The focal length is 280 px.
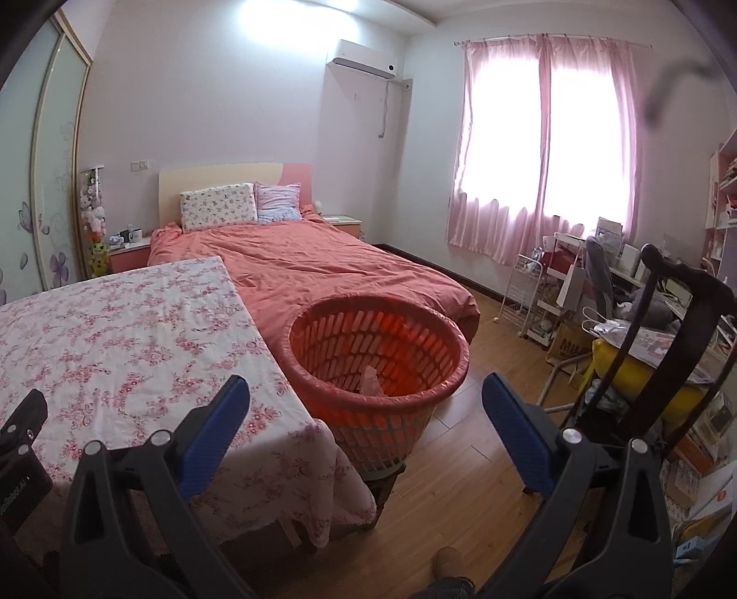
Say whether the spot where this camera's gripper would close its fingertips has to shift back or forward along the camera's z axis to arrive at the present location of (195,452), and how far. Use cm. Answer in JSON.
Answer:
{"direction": "back", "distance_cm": 6.5}

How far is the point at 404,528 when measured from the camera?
693 millimetres

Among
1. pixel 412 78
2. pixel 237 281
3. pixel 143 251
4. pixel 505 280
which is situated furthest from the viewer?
pixel 412 78

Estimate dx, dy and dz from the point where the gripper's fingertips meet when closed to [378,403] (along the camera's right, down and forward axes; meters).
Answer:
(0.011, 0.073, 0.161)

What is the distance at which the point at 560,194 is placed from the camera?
174.4cm

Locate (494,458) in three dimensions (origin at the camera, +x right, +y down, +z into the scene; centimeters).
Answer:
(52.3, 64.9, 95.2)

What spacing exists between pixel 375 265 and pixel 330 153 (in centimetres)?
191.8

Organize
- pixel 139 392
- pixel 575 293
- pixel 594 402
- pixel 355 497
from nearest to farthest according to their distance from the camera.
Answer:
pixel 139 392 < pixel 355 497 < pixel 594 402 < pixel 575 293

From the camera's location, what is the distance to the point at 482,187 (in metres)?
2.353

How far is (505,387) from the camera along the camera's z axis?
9.1 centimetres

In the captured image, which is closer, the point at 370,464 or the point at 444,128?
the point at 370,464

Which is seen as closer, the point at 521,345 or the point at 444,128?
the point at 521,345

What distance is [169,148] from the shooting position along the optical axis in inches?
69.01

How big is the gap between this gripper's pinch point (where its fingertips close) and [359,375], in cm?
47.1

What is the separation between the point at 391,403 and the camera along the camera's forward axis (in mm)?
291

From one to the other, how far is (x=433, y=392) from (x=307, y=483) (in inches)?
6.86

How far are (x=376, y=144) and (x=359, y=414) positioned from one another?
3352mm

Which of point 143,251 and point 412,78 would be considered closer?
point 143,251

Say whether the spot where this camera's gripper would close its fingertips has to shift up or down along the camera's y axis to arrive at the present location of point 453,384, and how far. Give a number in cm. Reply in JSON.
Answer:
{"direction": "down", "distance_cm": 6.5}

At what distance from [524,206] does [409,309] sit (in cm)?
214.9

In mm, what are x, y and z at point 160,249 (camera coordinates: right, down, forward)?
(-1378, -341, 1501)

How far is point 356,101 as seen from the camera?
2606 millimetres

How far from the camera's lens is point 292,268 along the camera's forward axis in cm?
137.6

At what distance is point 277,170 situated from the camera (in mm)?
2411

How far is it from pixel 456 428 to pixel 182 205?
2.451m

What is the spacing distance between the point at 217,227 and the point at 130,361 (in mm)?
2103

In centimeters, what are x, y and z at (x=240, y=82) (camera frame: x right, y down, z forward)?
(-117.6, -202.8, 183.8)
